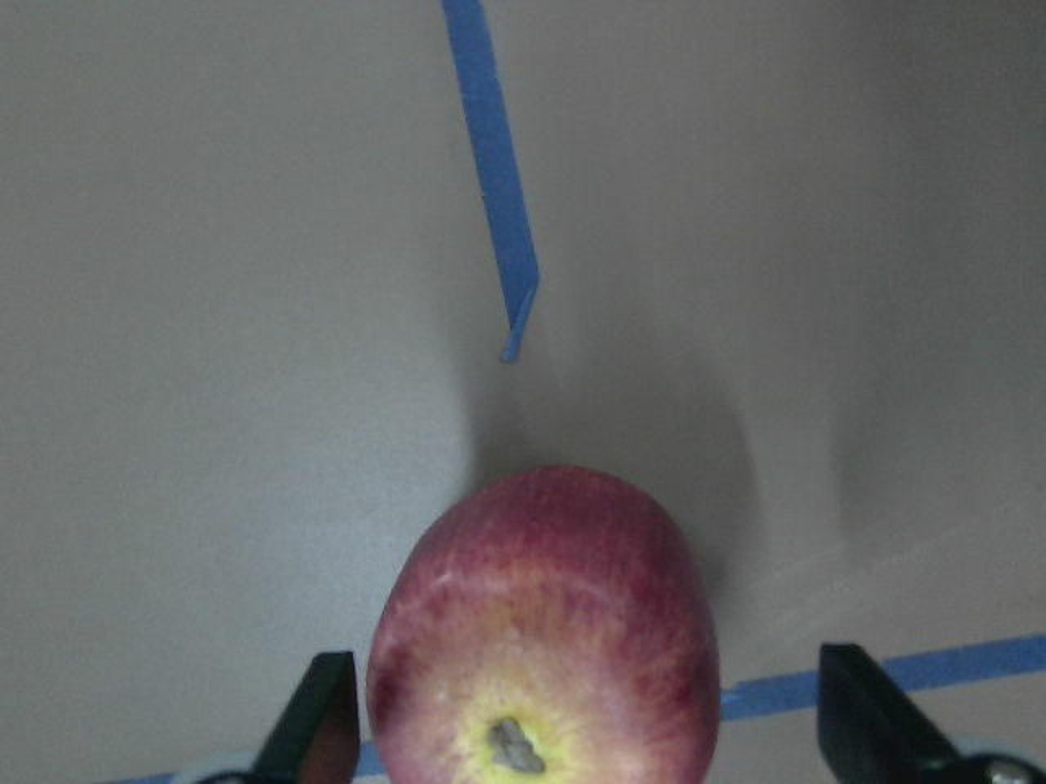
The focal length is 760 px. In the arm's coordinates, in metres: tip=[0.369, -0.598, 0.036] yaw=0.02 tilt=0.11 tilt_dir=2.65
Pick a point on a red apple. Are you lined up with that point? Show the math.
Red apple: at (543, 654)
Going straight down, the gripper lands at: (582, 665)
Offset right in the image ≈ -0.006 m
Offset up in the image ≈ 0.013 m
Image right, in the arm's axes = (cos(yaw), sin(yaw)) = (cos(0.02), sin(0.02)) = (1.000, 0.020)
Image up, in the arm's axes = (-sin(yaw), cos(yaw)) = (-0.020, 1.000)
Move = offset right · image right + offset up · image up = -0.006 · (1.000, 0.020) + 0.013 · (-0.020, 1.000) = (-0.006, 0.013) m
Goal = tip + move = (0.369, -0.598) + (-0.006, 0.013) = (0.363, -0.585) m
Length of the move = √((-0.006)² + 0.013²) = 0.014 m
Lined up (within 0.02 m)? 0.014 < 0.02, so yes
